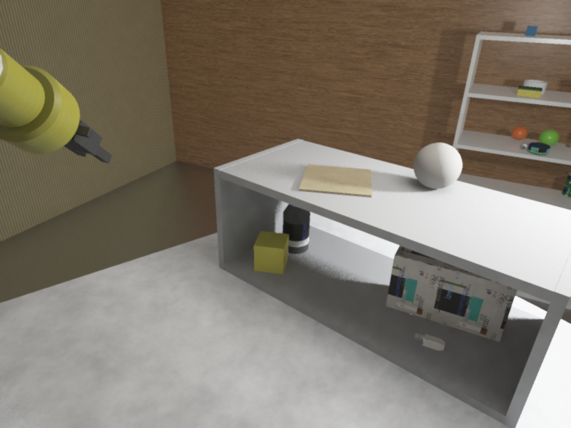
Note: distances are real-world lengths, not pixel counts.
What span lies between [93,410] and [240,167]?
0.391 meters

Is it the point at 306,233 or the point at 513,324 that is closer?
the point at 513,324

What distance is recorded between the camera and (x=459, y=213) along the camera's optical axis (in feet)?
1.805

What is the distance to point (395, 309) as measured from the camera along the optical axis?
65.0 centimetres

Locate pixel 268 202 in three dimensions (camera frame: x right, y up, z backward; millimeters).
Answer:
(-32, 22, -795)

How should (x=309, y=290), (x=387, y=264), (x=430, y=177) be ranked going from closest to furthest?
1. (x=430, y=177)
2. (x=309, y=290)
3. (x=387, y=264)

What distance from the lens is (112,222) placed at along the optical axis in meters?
2.676

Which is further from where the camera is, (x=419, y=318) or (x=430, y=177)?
(x=419, y=318)

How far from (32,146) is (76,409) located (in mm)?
313

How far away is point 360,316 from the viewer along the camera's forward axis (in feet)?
2.081

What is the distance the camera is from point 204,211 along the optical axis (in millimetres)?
2850

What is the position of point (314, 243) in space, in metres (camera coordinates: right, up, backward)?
(0.057, -0.058, -0.821)

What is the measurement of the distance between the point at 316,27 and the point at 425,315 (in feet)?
8.166

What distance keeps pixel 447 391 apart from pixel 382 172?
331mm

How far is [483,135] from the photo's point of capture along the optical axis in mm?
2093

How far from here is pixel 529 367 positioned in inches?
17.59

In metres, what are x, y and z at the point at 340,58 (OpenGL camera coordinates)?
(0.359, 1.013, -2.725)

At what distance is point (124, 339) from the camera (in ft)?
1.958

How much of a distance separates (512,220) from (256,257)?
15.44 inches

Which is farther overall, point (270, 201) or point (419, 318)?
point (270, 201)

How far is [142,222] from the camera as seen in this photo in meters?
2.694

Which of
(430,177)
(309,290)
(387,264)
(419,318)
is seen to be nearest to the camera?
(430,177)

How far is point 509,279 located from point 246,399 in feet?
1.083
